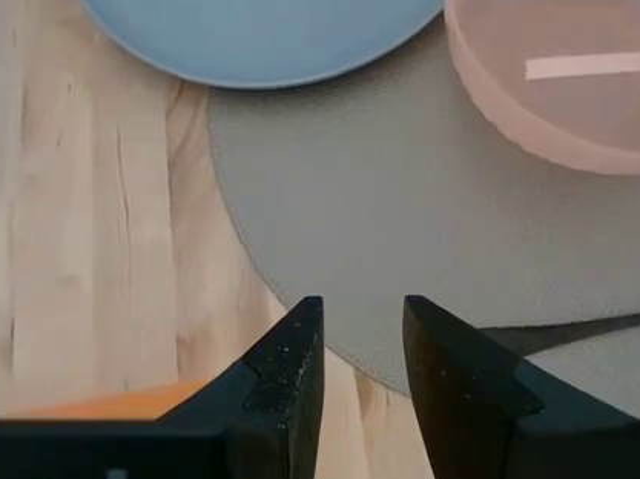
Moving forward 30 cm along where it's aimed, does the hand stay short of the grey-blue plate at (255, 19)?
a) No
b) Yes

a

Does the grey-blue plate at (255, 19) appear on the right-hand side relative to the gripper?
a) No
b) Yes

a

